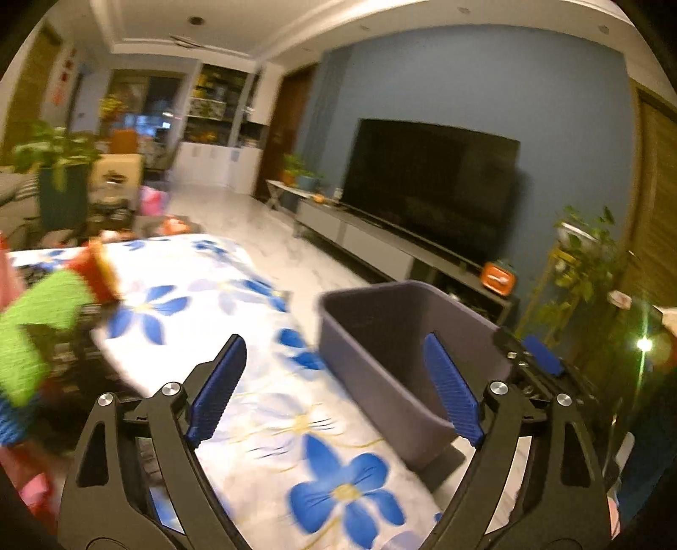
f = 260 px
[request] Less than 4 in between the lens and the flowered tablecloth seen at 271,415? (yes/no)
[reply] No.
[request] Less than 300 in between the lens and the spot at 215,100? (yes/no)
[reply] Yes.
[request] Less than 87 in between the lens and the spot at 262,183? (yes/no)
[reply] No.
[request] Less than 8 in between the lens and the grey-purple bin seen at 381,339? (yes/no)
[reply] No.
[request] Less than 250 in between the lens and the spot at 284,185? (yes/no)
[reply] Yes.
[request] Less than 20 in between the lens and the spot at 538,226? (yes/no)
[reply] No.
